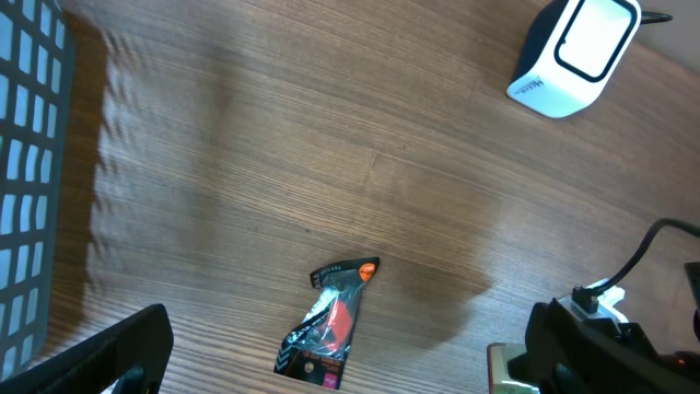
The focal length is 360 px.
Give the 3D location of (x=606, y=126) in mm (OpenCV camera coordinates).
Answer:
(347, -97, 476)

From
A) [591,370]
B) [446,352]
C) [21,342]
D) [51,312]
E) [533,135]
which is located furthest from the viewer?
[533,135]

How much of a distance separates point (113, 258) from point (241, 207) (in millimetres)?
126

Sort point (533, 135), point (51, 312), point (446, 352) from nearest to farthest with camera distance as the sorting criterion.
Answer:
point (51, 312) < point (446, 352) < point (533, 135)

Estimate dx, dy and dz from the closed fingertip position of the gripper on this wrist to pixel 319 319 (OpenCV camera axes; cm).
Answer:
(-3.0, 8.8, 26.0)

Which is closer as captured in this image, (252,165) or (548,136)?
(252,165)

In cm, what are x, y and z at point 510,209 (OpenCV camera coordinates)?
(19.6, 1.4, 43.6)

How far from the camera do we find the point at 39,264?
28.7 cm

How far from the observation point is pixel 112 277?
0.331 meters

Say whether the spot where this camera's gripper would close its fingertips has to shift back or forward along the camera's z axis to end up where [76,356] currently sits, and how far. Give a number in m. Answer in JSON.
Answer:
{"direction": "back", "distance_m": 0.029}

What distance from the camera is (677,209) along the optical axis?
1.649 feet

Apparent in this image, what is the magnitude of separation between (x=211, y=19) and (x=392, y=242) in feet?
0.989

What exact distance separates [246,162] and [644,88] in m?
0.549

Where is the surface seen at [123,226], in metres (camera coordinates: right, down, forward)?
(-0.216, 0.027, 0.334)

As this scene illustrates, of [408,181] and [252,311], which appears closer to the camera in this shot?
[252,311]

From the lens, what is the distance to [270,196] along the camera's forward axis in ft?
1.207

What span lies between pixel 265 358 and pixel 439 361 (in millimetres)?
197

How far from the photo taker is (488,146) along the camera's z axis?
43.1cm

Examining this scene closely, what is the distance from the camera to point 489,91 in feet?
1.422

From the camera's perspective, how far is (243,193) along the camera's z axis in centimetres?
36.2

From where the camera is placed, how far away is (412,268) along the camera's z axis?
403 millimetres

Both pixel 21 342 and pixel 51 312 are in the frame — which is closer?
pixel 21 342

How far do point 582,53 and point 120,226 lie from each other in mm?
507

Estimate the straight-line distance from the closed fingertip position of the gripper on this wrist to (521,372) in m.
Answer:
0.256

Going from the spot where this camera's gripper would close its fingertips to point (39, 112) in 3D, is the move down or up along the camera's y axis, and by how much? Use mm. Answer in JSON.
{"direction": "up", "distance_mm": 97}

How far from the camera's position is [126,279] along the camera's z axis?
1.095ft

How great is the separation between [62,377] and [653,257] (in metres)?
0.639
